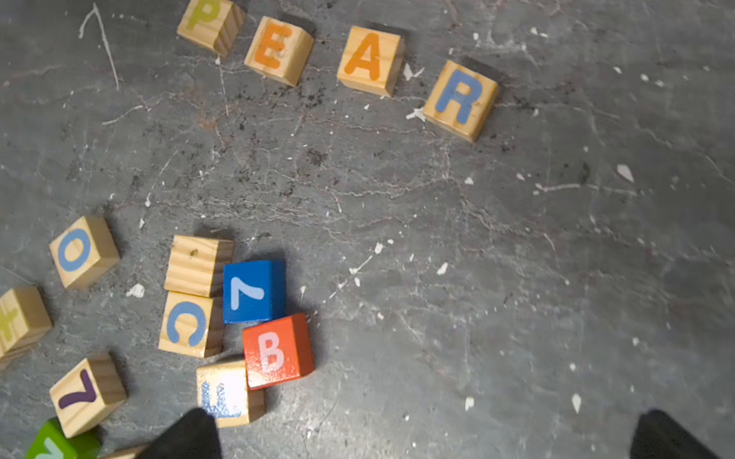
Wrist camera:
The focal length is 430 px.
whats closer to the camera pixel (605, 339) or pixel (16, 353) Pixel (605, 339) sits closer.
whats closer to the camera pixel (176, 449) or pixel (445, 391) Pixel (176, 449) sits closer.
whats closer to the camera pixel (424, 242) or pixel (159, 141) Pixel (424, 242) sits closer.
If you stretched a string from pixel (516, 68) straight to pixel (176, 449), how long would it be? Straight line: 207 millimetres.
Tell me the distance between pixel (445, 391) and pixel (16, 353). Roughly 268 millimetres.
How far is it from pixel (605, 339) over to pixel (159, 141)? About 282 millimetres.
